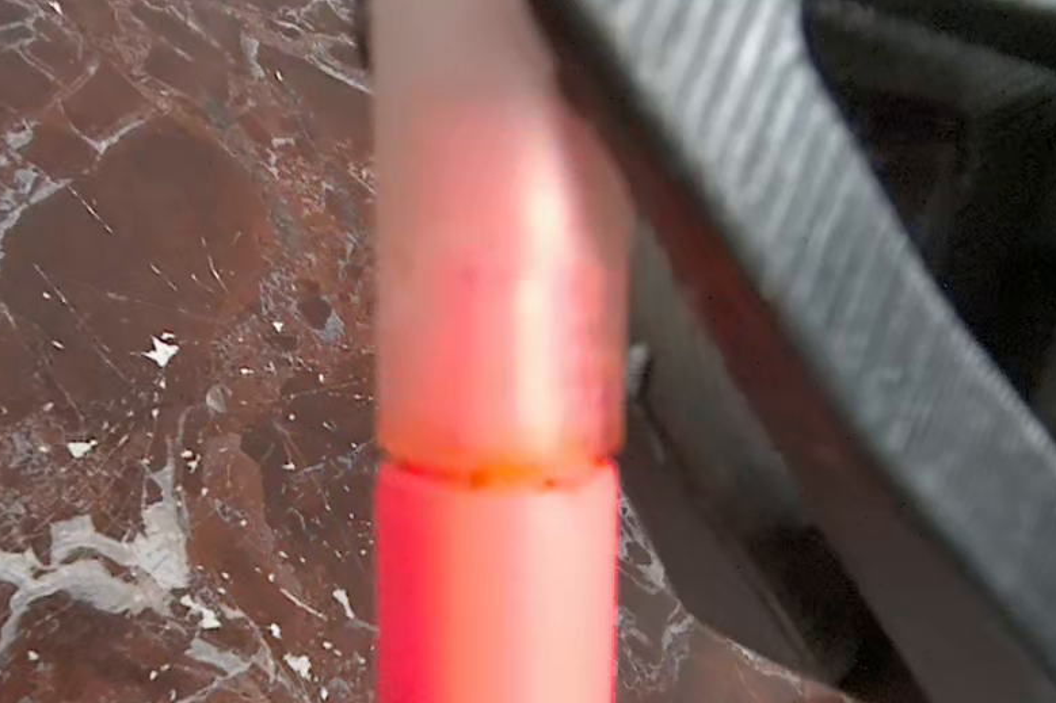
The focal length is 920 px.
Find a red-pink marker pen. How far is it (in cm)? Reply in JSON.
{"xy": [503, 207], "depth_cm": 4.7}
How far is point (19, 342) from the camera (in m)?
0.28
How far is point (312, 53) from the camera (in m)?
0.47
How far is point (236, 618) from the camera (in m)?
0.27
